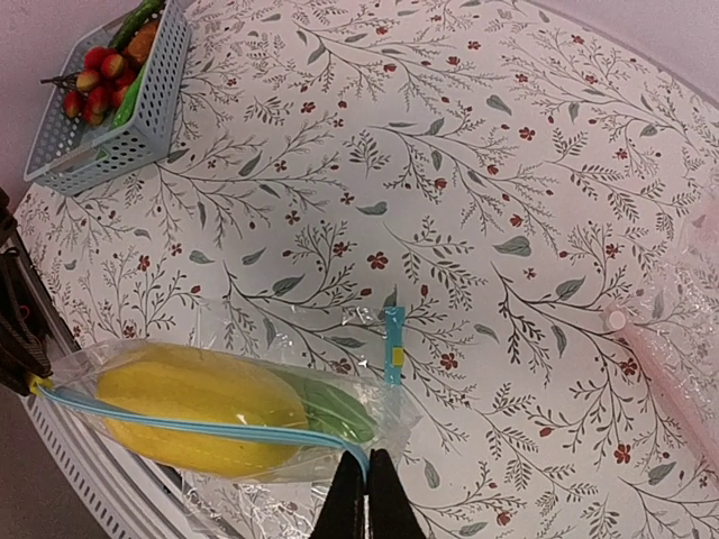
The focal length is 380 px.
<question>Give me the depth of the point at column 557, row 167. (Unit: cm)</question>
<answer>Approximately 33.1cm.</answer>
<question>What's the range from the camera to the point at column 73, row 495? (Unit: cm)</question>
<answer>Approximately 30.3cm.</answer>
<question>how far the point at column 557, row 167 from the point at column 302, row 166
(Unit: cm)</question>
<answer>Approximately 25.3cm.</answer>
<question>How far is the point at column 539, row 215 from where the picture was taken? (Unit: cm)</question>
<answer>Approximately 32.1cm.</answer>
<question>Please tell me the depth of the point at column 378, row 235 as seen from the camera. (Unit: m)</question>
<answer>Approximately 0.339m.</answer>
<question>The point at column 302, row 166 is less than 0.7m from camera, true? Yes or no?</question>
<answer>Yes.</answer>
